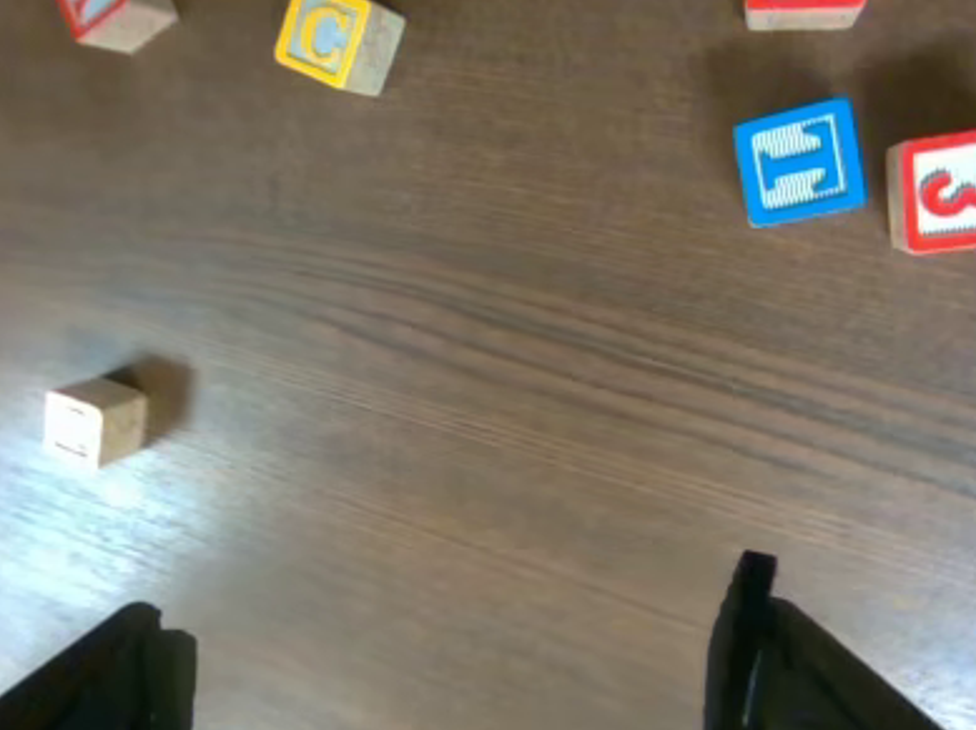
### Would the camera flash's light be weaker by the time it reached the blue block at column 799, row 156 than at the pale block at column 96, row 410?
no

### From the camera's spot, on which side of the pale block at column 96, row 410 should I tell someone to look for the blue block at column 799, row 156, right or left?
right

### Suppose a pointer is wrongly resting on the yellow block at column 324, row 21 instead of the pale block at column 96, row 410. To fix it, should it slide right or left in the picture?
left

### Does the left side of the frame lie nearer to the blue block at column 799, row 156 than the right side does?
no

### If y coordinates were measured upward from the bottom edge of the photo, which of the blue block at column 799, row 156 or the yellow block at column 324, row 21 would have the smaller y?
the blue block

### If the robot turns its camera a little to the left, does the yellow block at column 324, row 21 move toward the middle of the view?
yes

